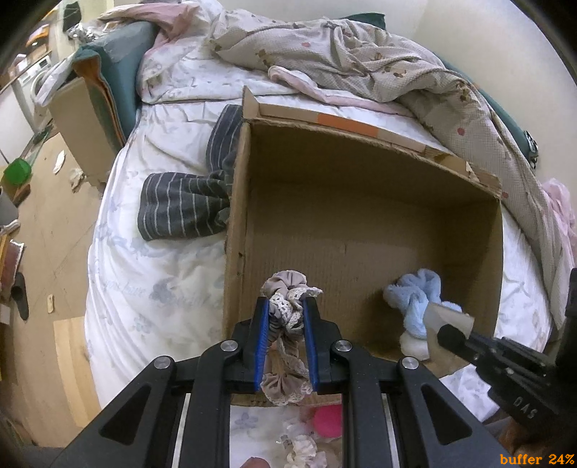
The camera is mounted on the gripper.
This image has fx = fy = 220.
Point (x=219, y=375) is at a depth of 6 cm.
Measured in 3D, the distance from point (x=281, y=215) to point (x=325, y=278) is 8 cm.
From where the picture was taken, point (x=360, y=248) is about 24 cm away.
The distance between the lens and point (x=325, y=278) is 23 cm.
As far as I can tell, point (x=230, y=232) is 12 cm from the camera.
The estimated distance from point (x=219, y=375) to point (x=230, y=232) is 8 cm.
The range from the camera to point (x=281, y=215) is 23 cm.
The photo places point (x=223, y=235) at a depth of 26 cm.
